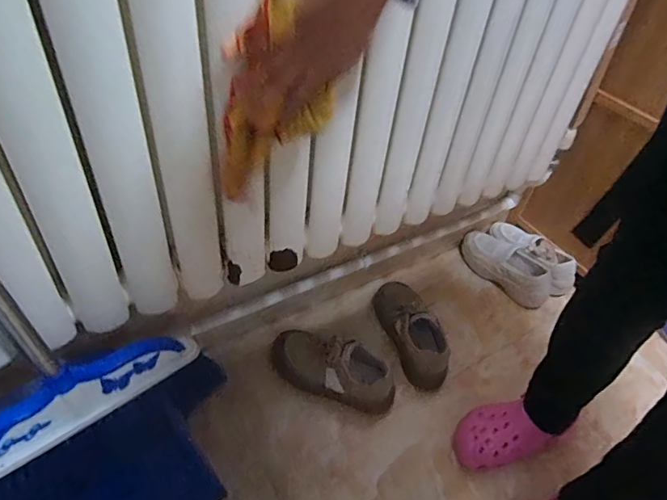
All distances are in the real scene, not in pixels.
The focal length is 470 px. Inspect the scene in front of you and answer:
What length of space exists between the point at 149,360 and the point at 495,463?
0.590 metres

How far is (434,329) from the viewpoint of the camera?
904 mm

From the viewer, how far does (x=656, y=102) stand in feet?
2.831

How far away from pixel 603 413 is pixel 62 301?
0.990 metres

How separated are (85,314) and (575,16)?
2.824 feet

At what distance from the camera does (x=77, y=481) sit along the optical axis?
1.968 feet

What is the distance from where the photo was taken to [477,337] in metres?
1.027

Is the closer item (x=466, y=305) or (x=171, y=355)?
(x=171, y=355)

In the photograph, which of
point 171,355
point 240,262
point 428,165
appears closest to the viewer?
point 171,355

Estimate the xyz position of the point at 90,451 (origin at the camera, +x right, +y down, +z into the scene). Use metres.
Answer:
(-0.313, 0.261, 0.613)

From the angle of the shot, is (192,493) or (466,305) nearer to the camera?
(192,493)

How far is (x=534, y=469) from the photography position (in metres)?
0.859

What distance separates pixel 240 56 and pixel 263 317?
2.041 ft

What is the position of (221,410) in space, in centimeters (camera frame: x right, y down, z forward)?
(-20.5, 29.6, 86.6)

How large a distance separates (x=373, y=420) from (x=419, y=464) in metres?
0.112

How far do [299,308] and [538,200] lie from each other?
662mm

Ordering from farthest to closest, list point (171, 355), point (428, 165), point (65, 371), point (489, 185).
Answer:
point (489, 185), point (428, 165), point (171, 355), point (65, 371)

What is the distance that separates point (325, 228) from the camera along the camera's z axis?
2.463ft

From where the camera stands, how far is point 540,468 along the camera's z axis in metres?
0.857

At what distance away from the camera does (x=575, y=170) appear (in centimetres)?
110.2

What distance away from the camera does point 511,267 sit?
43.16 inches

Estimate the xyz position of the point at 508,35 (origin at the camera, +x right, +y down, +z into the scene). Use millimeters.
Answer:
(265, -324, 700)
